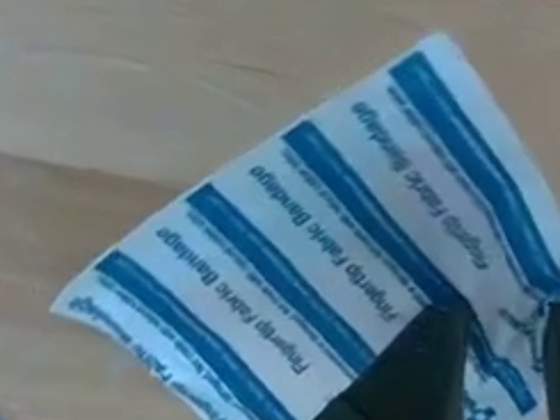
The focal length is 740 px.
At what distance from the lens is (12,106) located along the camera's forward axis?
0.093m

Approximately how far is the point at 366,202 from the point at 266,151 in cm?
1.4

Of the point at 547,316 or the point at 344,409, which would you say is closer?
the point at 344,409

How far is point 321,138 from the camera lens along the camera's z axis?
0.299 feet

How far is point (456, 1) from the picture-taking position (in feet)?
0.270

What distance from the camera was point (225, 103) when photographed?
9.1cm

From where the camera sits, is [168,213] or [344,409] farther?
[168,213]

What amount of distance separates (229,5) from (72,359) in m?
0.054

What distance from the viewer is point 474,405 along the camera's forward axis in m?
0.109

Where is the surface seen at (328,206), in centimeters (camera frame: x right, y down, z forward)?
(0.6, 0.0, 9.5)

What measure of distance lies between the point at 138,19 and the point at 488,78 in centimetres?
4.0

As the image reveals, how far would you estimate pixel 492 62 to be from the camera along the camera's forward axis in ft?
0.278

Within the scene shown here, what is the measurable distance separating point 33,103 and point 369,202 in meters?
0.040

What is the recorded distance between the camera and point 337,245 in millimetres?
98

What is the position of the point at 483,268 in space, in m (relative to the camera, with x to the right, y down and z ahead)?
(0.027, 0.008, 0.097)

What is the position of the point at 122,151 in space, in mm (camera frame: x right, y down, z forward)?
(-18, -7, 95)

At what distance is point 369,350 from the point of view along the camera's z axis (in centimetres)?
10.5

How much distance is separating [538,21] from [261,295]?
0.164 feet

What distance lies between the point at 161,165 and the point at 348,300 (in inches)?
1.17

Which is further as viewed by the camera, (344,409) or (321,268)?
(321,268)

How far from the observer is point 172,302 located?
0.104 m
